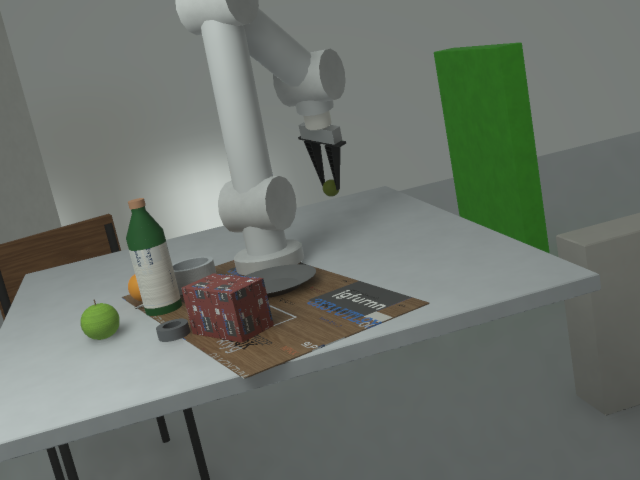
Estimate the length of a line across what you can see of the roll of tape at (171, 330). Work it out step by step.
Real size ≈ 5.2 cm
Edges: (157, 334), (188, 326)
Apparent size = √((188 − 157)² + (334 − 326)²) = 32 px
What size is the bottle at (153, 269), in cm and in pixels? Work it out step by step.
Real size ≈ 21.4 cm
Edges: (135, 199), (164, 313)
Apparent size = √((164 − 135)² + (313 − 199)²) = 118 px
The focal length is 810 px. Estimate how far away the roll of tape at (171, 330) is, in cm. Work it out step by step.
Distance from the camera = focal length × real size / apparent size = 810 × 5.2 / 32 = 131.6 cm
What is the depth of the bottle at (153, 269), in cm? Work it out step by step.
Distance from the camera = focal length × real size / apparent size = 810 × 21.4 / 118 = 146.9 cm
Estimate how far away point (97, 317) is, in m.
1.392
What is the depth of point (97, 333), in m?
1.396
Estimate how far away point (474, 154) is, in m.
3.757
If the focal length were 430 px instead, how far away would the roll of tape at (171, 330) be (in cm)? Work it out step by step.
Distance from the camera = focal length × real size / apparent size = 430 × 5.2 / 32 = 69.9 cm
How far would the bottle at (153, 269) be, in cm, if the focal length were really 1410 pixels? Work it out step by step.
Distance from the camera = focal length × real size / apparent size = 1410 × 21.4 / 118 = 255.7 cm
